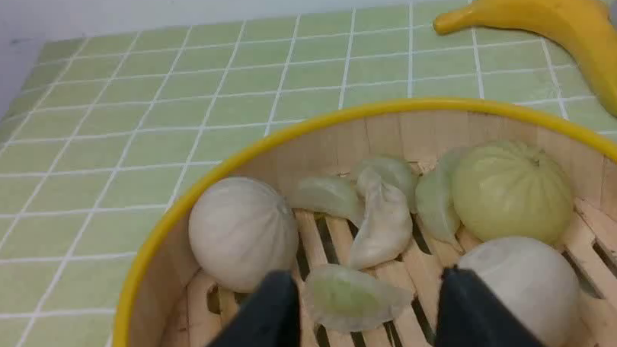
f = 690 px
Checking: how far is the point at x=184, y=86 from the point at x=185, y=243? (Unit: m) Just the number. 0.219
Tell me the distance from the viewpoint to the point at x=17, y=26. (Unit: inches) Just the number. 23.4
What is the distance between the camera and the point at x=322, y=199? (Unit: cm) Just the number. 32.9
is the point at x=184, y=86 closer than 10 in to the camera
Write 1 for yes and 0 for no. 0
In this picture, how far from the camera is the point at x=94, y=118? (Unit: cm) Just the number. 49.0
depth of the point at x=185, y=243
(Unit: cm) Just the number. 30.9
